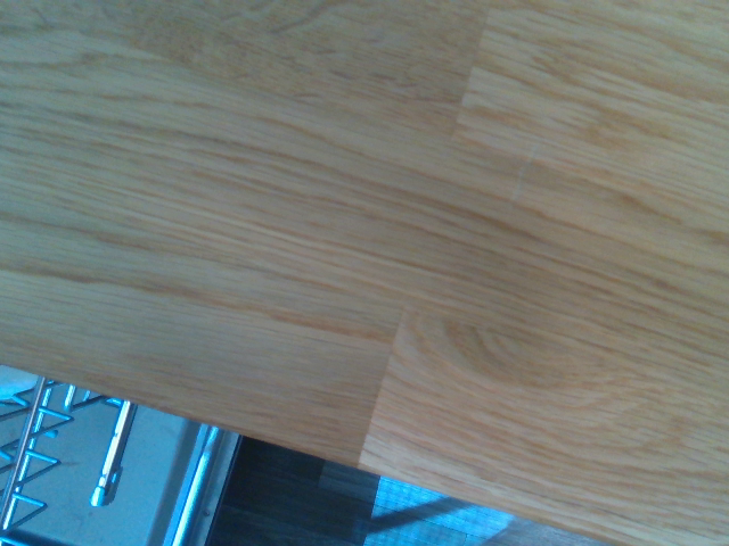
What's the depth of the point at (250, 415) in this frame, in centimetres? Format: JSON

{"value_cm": 18}

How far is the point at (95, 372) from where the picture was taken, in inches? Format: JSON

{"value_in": 7}

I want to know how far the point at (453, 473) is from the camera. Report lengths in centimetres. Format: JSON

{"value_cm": 18}

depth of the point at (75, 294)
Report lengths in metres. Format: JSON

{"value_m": 0.18}

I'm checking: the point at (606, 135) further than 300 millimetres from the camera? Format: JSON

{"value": false}

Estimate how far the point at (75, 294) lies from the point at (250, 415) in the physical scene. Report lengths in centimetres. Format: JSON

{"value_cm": 6}

